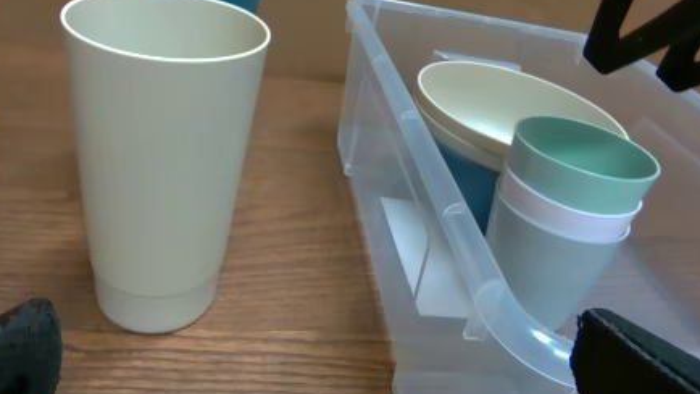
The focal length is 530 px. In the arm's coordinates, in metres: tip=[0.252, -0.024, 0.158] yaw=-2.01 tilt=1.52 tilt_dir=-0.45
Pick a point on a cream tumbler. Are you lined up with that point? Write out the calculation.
Cream tumbler: at (149, 194)
Going straight down, the gripper lands: below the picture
Offset right in the picture ~ -0.063 m
Offset up in the picture ~ 0.123 m
Picture right, in the arm's axes = (cos(yaw), sin(yaw)) = (cos(-2.01), sin(-2.01)) = (-0.425, -0.905)
Picture up, in the arm's axes = (-sin(yaw), cos(yaw)) = (0.905, -0.425)
Move = offset right * picture right + offset up * picture up = -0.063 * (-0.425, -0.905) + 0.123 * (0.905, -0.425) = (0.138, 0.005) m
Target = tip + move = (0.252, -0.024) + (0.138, 0.005) = (0.390, -0.019) m
Length of the move = sqrt(0.138**2 + 0.005**2) = 0.138 m
Lined up (within 0.02 m)? 0.138 >= 0.02, so no
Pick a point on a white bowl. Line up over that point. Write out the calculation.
White bowl: at (478, 97)
Going straight down, the gripper lands: below the picture
Offset right in the picture ~ 0.160 m
Offset up in the picture ~ 0.362 m
Picture right, in the arm's axes = (cos(yaw), sin(yaw)) = (cos(-2.01), sin(-2.01)) = (-0.425, -0.905)
Picture up, in the arm's axes = (-sin(yaw), cos(yaw)) = (0.905, -0.425)
Move = offset right * picture right + offset up * picture up = 0.160 * (-0.425, -0.905) + 0.362 * (0.905, -0.425) = (0.260, -0.299) m
Target = tip + move = (0.252, -0.024) + (0.260, -0.299) = (0.512, -0.323) m
Length of the move = sqrt(0.260**2 + (-0.299)**2) = 0.396 m
Lined up before moving (within 0.02 m)? 0.396 >= 0.02, so no
